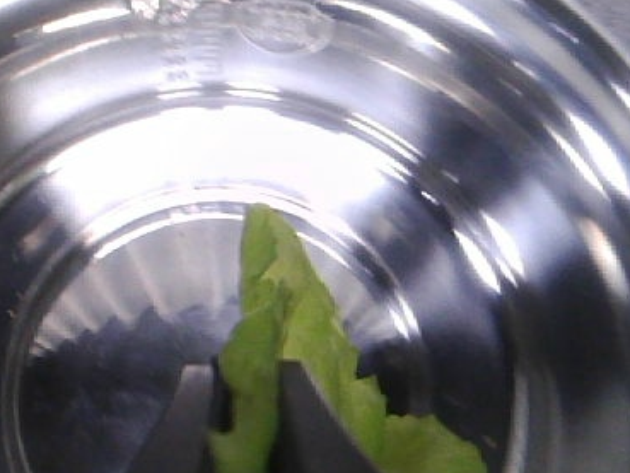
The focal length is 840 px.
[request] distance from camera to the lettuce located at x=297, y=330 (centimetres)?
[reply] 13.8cm from the camera.
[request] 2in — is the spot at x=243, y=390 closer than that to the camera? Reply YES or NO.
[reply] NO.
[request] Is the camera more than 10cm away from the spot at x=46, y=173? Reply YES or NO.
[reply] YES.
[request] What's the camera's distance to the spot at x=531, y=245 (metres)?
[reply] I'd say 0.237m.
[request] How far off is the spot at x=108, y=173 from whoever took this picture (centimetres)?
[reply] Around 24.3cm.
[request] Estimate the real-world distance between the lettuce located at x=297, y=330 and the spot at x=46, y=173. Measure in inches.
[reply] 5.2in or so.
